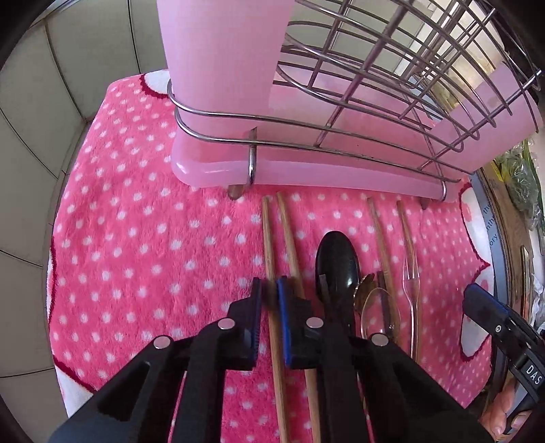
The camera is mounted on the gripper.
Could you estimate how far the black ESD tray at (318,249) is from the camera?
I can't spot any black ESD tray.
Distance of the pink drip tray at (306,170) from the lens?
4.8 inches
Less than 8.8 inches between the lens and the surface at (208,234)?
yep
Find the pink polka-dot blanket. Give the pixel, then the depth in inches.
(136,238), 4.7 inches
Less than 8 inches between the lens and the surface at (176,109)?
yep
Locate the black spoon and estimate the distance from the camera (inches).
(335,262), 5.0 inches
